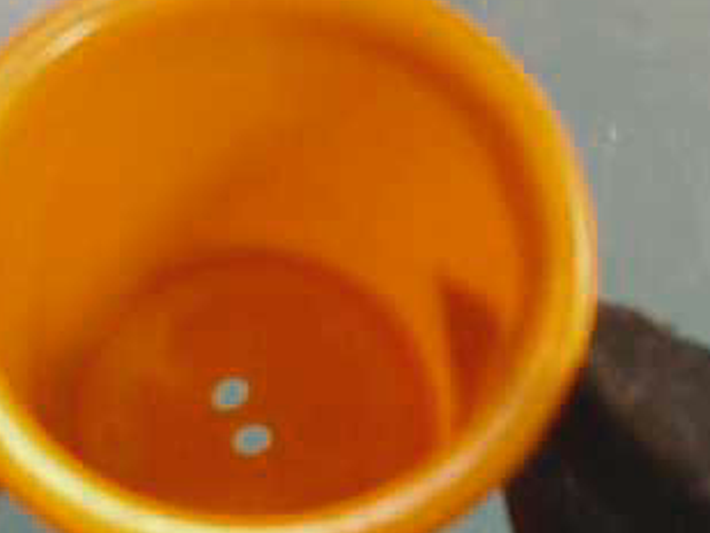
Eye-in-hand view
The additional distance from the camera to the spot at pixel 676,226, beyond the spot at pixel 492,430, is 0.18 metres.
Taking the spot at pixel 525,412 as the reference, the spot at pixel 704,233 is farther away by 0.18 metres.
Checking the spot at pixel 3,531 against the spot at pixel 14,97, the farther from the camera turns out to be the spot at pixel 3,531.
